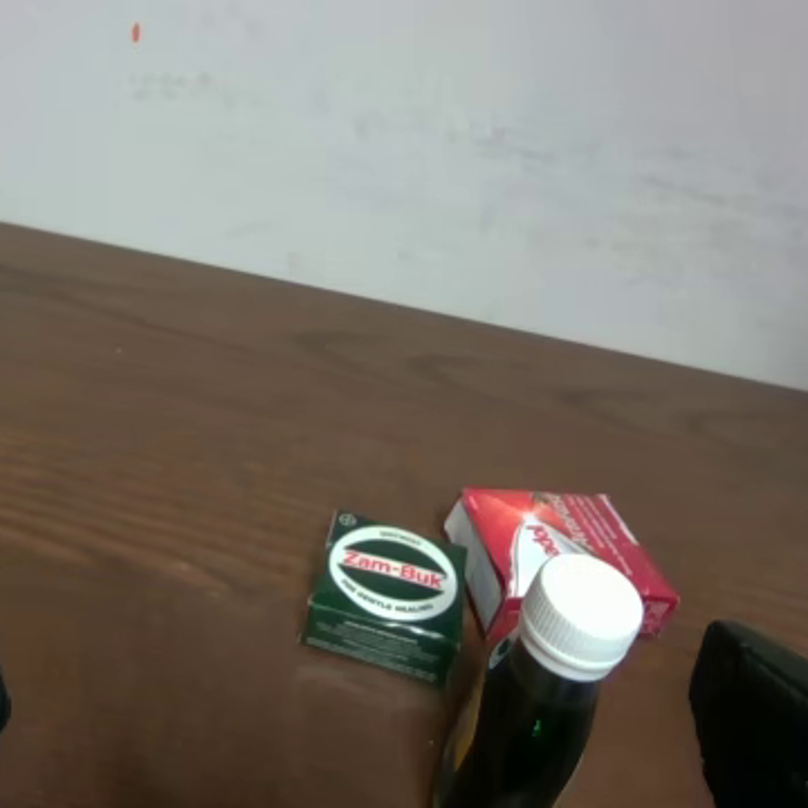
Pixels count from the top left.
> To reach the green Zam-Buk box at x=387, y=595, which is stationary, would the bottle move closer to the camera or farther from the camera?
farther
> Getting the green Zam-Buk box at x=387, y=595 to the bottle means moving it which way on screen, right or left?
right
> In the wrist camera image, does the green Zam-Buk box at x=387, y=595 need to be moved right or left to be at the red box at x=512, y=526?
right
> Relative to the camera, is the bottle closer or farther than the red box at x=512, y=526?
closer
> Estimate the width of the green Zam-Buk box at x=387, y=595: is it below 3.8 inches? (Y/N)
Y
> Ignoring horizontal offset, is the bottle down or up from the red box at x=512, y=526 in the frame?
down
